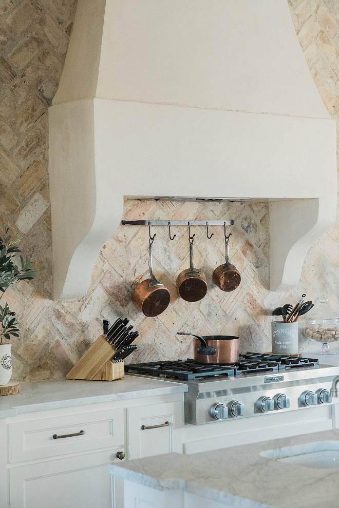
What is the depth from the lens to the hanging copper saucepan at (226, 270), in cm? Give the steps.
Opposite edges: (224, 224), (238, 286)
True size across the view ≈ 37.4 cm
Size in the image = √((238 - 224)² + (286 - 224)²) = 64 px
Focal length ≈ 600 px
Distance from the camera = focal length × true size / size in the image = 600 × 37.4 / 64 = 350.6 cm
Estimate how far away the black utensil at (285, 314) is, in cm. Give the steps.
Opposite edges: (285, 304), (284, 322)
True size across the view ≈ 11.2 cm
Size in the image = √((285 - 284)² + (322 - 304)²) = 18 px
Distance from the camera = focal length × true size / size in the image = 600 × 11.2 / 18 = 373.3 cm
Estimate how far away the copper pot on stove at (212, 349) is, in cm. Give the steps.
Opposite edges: (177, 334), (239, 338)
True size across the view ≈ 32.2 cm
Size in the image = √((239 - 177)² + (338 - 334)²) = 62 px
Distance from the camera = focal length × true size / size in the image = 600 × 32.2 / 62 = 311.6 cm
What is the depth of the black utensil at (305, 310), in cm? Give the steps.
Opposite edges: (293, 320), (313, 304)
True size across the view ≈ 16.0 cm
Size in the image = √((313 - 293)² + (320 - 304)²) = 26 px
Distance from the camera = focal length × true size / size in the image = 600 × 16.0 / 26 = 369.2 cm
